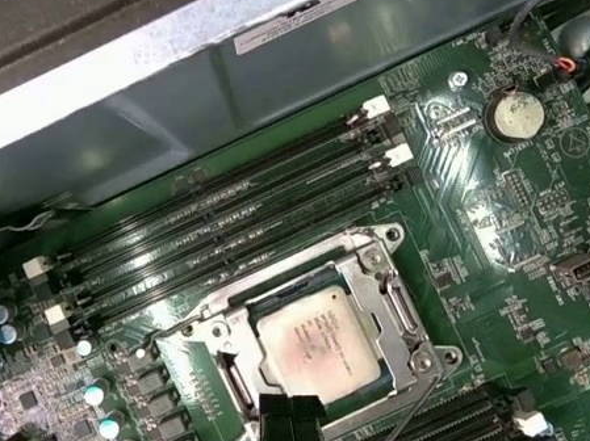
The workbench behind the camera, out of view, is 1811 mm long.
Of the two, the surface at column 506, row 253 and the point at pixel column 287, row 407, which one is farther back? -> The surface at column 506, row 253, it's more distant.
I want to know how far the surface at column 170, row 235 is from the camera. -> It's roughly 214 mm from the lens.
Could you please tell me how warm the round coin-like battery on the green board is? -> I'm sorry, but a photo can't show the battery's temperature.
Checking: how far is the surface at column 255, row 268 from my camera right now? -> The surface at column 255, row 268 sits about 217 mm away.
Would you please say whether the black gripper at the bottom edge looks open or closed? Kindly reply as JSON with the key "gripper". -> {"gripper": "closed"}
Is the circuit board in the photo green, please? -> Yes, the circuit board is green.
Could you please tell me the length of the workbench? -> It is 1811 mm.
